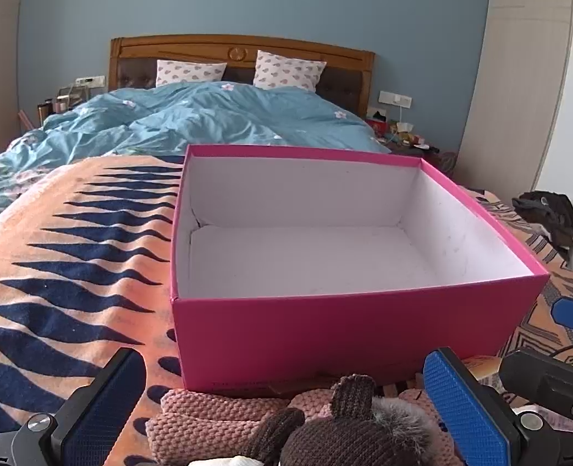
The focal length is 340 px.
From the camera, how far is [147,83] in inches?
77.06

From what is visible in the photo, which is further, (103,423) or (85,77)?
(85,77)

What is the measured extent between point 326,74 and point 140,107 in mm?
1144

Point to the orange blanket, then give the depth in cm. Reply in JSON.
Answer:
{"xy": [26, 262], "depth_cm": 30.4}

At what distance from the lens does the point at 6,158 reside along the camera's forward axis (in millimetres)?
917

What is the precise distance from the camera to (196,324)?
0.166 metres

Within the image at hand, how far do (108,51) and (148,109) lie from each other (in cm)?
91.2

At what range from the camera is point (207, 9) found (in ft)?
6.074

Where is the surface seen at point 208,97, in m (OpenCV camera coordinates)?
(-0.373, -0.656, 1.519)

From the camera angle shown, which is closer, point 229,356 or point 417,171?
point 229,356

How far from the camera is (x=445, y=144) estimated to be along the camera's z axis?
2.363 meters

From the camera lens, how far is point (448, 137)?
2332mm

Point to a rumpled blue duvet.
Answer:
(174, 119)

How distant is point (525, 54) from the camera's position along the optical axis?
1.530 meters

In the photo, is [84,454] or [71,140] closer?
[84,454]

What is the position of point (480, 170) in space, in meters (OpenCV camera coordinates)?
(1.380, -0.465, 2.109)

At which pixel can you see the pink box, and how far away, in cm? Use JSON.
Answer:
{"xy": [339, 334], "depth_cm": 19.6}

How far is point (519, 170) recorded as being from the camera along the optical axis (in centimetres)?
171.4

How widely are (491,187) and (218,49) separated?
79.55 inches

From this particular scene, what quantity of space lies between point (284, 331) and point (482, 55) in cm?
268.8
